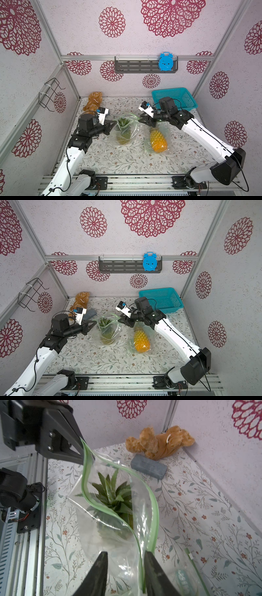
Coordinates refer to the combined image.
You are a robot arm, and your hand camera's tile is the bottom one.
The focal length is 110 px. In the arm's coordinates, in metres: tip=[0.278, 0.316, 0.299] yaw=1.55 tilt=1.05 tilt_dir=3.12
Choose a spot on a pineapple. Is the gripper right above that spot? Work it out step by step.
Pineapple: pixel (115, 496)
Spot straight below the gripper: (125, 570)
Gap right in the image ~ -0.022 m
Gap up in the image ~ 0.100 m
Image right, in the arm's axes = (cos(yaw), sin(yaw)) = (cos(1.55), sin(1.55)) = (0.021, 1.000)
Image up, in the arm's axes = (-sin(yaw), cos(yaw)) = (-1.000, 0.021)
Move = gap right * image right + gap up * image up = -0.022 * (0.021, 1.000) + 0.100 * (-1.000, 0.021) = (-0.100, -0.020) m
Goal = tip + move = (0.278, 0.316) + (-0.100, -0.020) = (0.178, 0.296) m
Length of the move = sqrt((-0.100)**2 + (-0.020)**2) = 0.102 m
Lined up (within 0.02 m)? 0.102 >= 0.02, so no
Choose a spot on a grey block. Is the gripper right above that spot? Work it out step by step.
Grey block: pixel (149, 468)
Spot straight below the gripper: (125, 570)
Gap right in the image ~ 0.101 m
Gap up in the image ~ 0.361 m
Image right, in the arm's axes = (cos(yaw), sin(yaw)) = (cos(1.55), sin(1.55)) = (0.021, 1.000)
Image up, in the arm's axes = (-sin(yaw), cos(yaw)) = (-1.000, 0.021)
Move = gap right * image right + gap up * image up = 0.101 * (0.021, 1.000) + 0.361 * (-1.000, 0.021) = (-0.359, 0.109) m
Goal = tip + move = (0.278, 0.316) + (-0.359, 0.109) = (-0.081, 0.425) m
Length of the move = sqrt((-0.359)**2 + 0.109**2) = 0.375 m
Lined up (within 0.02 m)? 0.375 >= 0.02, so no
